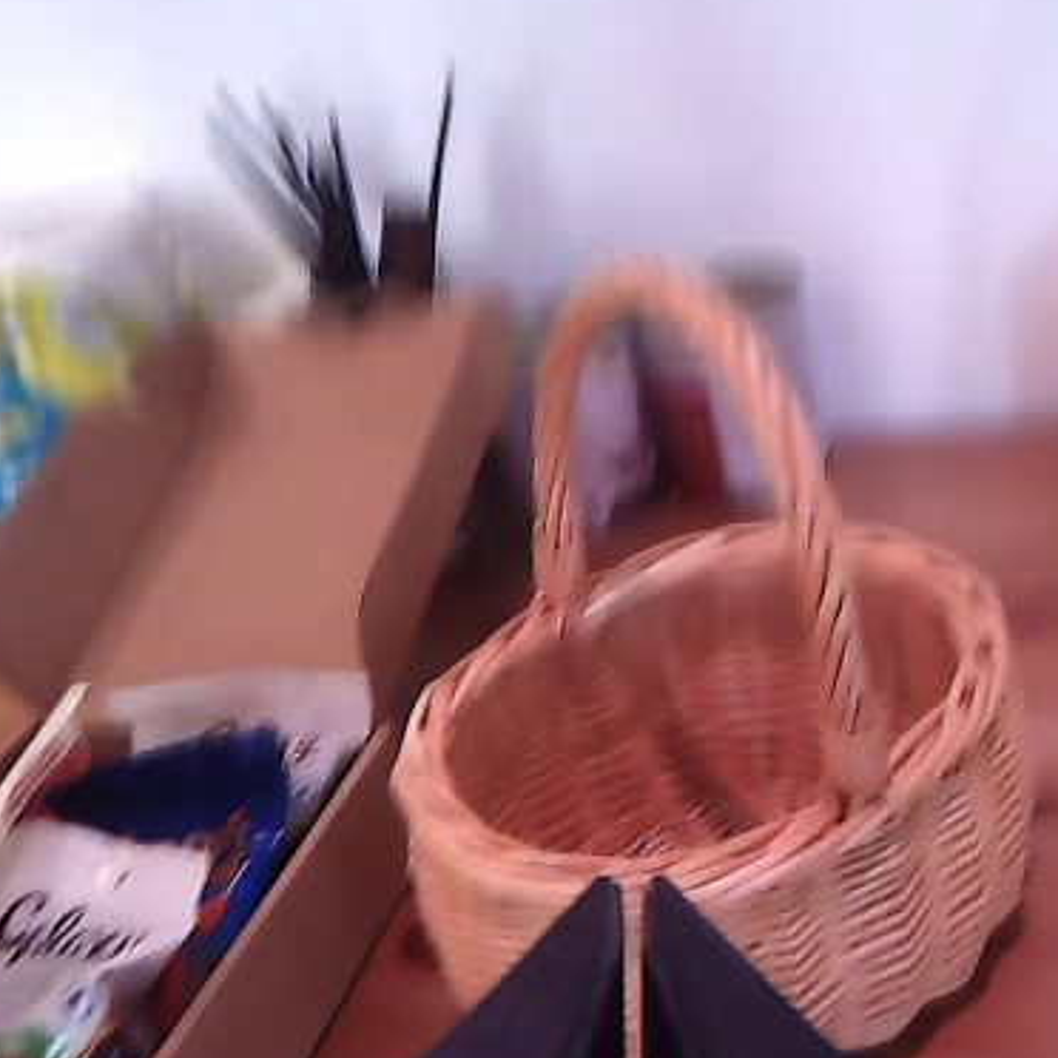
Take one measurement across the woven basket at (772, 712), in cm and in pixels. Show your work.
Real size ≈ 19.9 cm
Edge pixels: (495, 631), (1026, 826)
Apparent size = √((1026 − 495)² + (826 − 631)²) = 566 px
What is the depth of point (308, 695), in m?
0.553
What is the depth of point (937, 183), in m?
0.710
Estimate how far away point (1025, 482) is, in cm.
71.8
